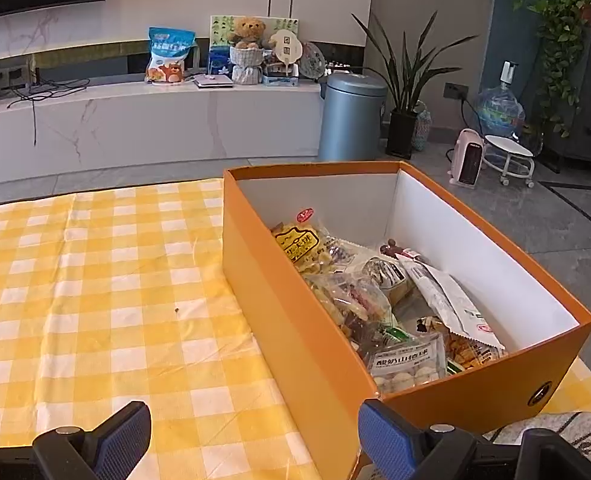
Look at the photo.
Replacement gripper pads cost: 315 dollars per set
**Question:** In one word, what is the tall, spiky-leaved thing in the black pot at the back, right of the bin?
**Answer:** Plant

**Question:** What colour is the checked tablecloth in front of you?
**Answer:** The tablecloth is yellow and white.

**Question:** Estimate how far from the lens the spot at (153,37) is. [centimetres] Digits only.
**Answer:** 165

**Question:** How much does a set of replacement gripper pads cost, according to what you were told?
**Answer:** 315 dollars per set

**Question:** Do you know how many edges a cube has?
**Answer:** It has twelve edges.

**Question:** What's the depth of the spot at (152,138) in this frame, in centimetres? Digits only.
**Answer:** 165

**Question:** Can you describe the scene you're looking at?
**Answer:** I'm looking down at a table with a checked cloth, where a large open box holds a jumble of packaged items. My gripper fingers show at the bottom edge of the view. Behind the table there is a pale counter with a few things on it, a bin and some greenery.

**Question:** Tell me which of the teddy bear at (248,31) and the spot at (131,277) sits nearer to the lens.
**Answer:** spot at (131,277)

